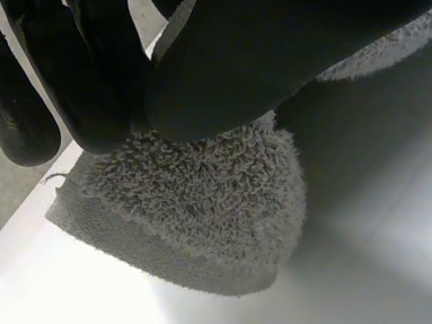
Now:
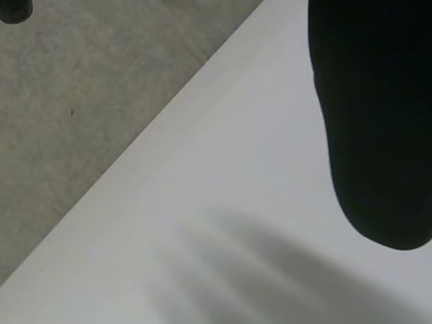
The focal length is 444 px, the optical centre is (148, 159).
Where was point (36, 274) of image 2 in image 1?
[22, 230]
